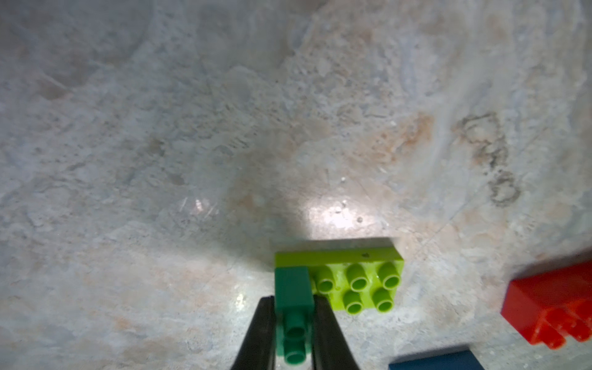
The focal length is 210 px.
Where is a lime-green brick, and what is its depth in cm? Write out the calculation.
Pixel: (354, 275)
Opposite edges: (338, 240), (341, 309)
Apparent size = sqrt((341 - 338)^2 + (309 - 240)^2) = 69 px
Actual size: about 3.4 cm
Distance from the camera = focal length * actual size / apparent size = 210 * 3.4 / 69 = 10.3 cm
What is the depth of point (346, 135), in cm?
8.1
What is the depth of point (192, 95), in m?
0.07
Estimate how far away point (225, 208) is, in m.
0.09
